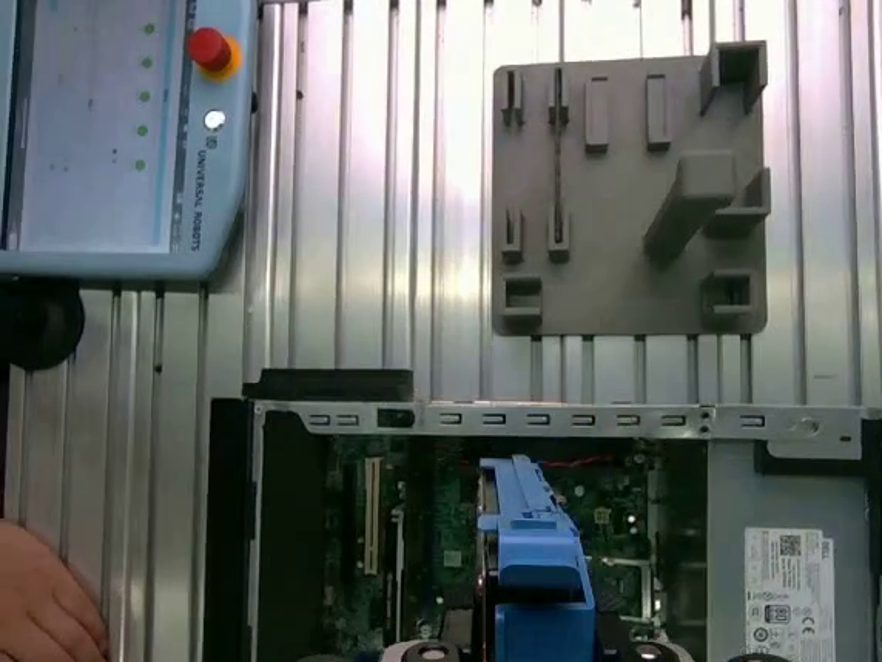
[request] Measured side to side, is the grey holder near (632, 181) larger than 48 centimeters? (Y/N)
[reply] N
